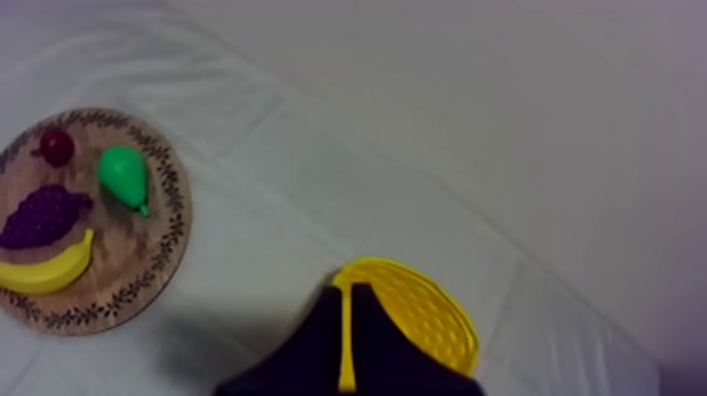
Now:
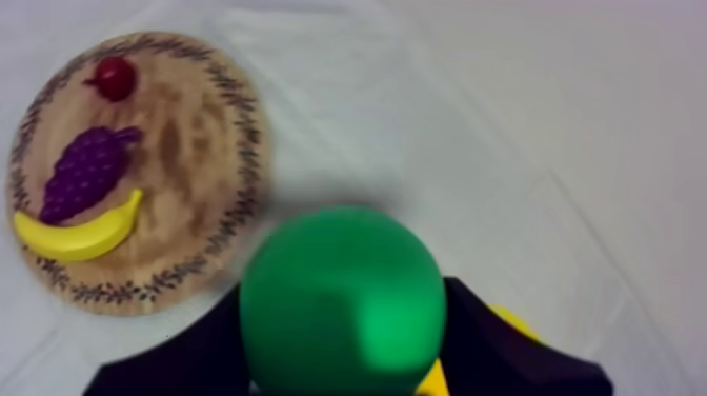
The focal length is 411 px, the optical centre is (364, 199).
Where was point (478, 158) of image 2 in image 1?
[347, 165]
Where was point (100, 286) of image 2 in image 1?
[69, 312]
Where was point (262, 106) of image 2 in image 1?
[175, 154]
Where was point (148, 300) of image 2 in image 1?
[112, 316]
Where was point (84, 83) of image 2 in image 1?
[32, 154]
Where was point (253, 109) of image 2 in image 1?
[168, 156]
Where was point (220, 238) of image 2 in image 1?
[162, 256]
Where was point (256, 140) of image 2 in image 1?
[175, 179]
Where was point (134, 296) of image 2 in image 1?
[99, 314]
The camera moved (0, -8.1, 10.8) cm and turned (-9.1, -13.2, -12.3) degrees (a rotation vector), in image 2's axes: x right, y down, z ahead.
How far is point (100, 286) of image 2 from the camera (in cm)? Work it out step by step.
Match in image 1: (69, 312)
Lens distortion: too large to triangulate
Depth by eye ~ 32.0 cm
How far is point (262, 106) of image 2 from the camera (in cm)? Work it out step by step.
Match in image 1: (175, 154)
Lens distortion: too large to triangulate
Depth by eye ~ 39.7 cm
